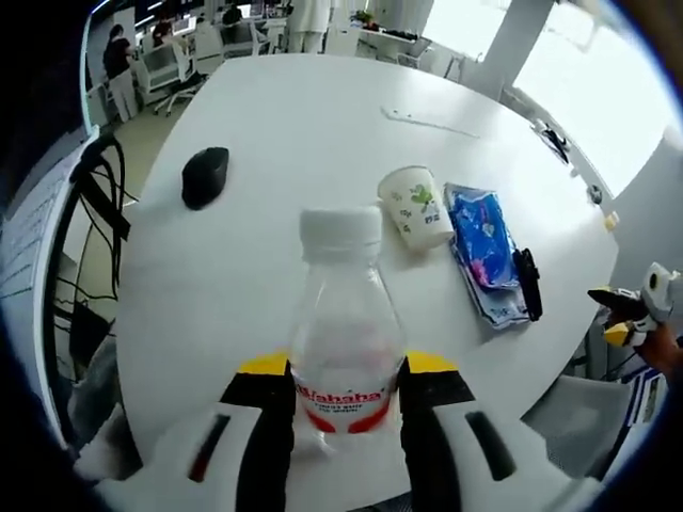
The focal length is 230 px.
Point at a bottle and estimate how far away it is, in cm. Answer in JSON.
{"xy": [347, 352], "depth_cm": 7.8}
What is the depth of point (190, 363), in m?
0.153
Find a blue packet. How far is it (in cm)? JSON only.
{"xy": [485, 245], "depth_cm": 25.0}
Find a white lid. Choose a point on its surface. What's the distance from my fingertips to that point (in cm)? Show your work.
Where the fingertips would meet: at (343, 340), depth ≈ 12.4 cm
White lid: at (343, 234), depth ≈ 7.0 cm
Forward = object depth - fingertip depth = 7.0 - 12.4 = -5.4 cm
Right of the fingertips ≈ 0.1 cm
Down from the fingertips ≈ -5.7 cm
Straight-line distance = sqrt(forward^2 + right^2 + down^2) = sqrt((-5.4)^2 + 0.1^2 + (-5.7)^2) = 7.9 cm
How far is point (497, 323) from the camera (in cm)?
19.8
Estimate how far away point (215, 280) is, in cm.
19.5
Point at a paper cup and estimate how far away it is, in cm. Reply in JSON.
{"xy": [409, 192], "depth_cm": 22.0}
